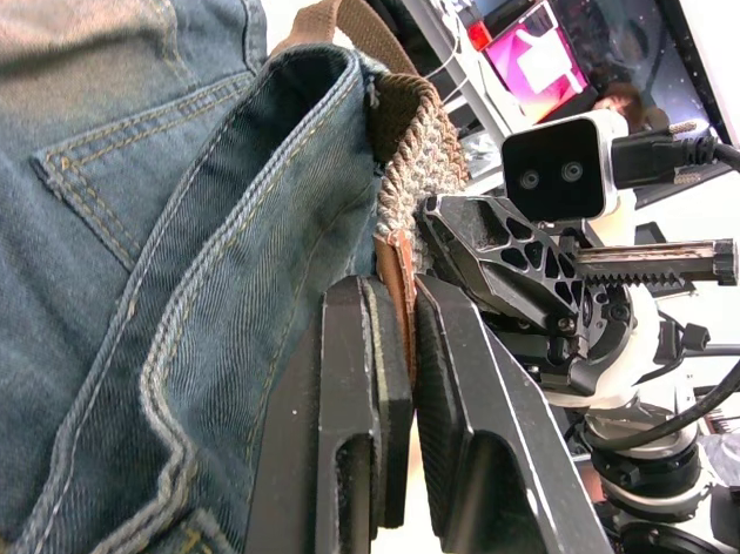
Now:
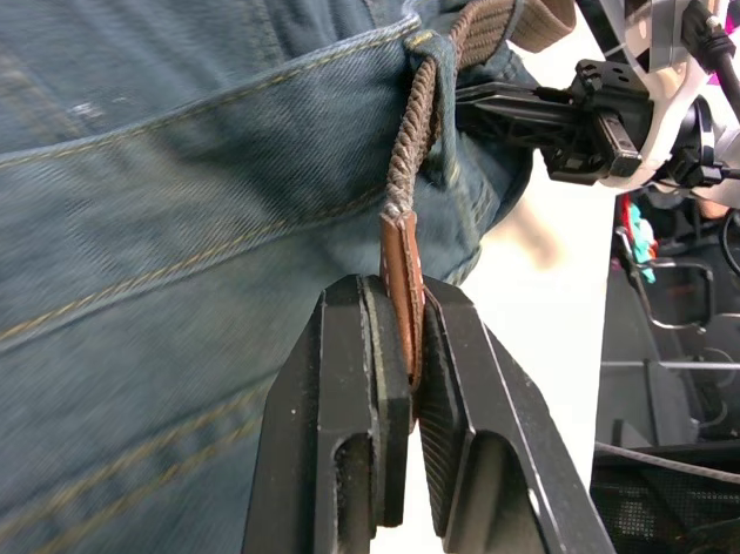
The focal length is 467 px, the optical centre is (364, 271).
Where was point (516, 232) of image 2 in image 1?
hidden
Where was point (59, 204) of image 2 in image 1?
out of view
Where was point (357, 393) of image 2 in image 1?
on the gripper
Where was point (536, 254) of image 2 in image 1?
hidden
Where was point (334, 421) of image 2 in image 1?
on the gripper
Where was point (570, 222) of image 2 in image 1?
hidden
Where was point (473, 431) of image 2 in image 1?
on the gripper
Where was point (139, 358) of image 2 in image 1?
out of view
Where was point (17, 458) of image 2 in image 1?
out of view
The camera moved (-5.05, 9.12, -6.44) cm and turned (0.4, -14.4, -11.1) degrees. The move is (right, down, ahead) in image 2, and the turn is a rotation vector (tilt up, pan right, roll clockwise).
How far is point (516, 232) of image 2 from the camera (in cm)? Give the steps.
Match in image 1: hidden, so can't triangulate
Depth by eye ≈ 31.7 cm
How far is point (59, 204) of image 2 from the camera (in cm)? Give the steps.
Match in image 1: out of view, so can't triangulate
Depth by eye ≈ 12.2 cm
